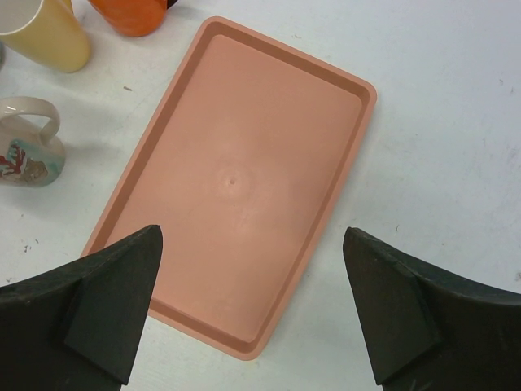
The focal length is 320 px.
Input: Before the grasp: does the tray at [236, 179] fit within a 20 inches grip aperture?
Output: yes
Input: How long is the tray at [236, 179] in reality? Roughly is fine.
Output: approximately 13 inches
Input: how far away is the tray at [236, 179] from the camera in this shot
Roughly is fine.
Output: approximately 15 inches
